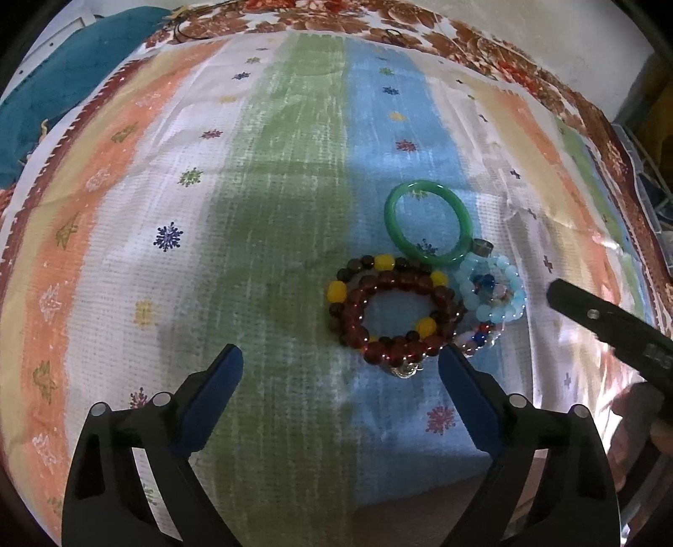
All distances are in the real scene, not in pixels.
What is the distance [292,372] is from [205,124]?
0.240m

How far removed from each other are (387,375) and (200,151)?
0.233 meters

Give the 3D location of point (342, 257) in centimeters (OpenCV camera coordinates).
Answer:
(0.1, -1.4, 17.2)

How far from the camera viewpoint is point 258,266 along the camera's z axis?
0.521 feet

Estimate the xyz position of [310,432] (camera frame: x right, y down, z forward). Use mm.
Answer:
(-17, 86, 124)

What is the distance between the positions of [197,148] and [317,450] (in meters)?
0.251

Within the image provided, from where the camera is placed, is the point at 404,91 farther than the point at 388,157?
Yes

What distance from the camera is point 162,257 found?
146 millimetres

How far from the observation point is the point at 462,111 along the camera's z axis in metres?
0.273

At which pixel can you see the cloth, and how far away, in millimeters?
(294, 188), 186 millimeters

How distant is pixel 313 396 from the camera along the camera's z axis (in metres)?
0.134

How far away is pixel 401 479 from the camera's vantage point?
4.74 inches

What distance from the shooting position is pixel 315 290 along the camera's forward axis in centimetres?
16.1

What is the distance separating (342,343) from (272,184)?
0.127m

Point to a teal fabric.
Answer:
(83, 75)

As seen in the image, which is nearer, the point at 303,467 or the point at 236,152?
the point at 303,467

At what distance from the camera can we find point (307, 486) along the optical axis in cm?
11.0

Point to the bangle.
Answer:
[429,226]

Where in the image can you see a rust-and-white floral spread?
[463, 38]

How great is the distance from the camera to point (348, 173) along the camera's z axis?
0.652 feet

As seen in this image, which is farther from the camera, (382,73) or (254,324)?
(382,73)
